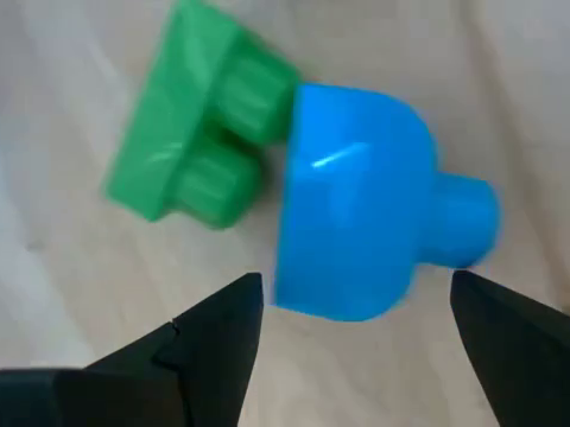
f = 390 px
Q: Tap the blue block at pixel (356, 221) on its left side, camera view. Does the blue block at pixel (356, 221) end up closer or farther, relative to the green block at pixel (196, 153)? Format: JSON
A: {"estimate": "farther"}
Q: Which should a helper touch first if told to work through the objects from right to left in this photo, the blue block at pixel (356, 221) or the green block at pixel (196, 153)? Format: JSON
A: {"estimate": "the blue block"}
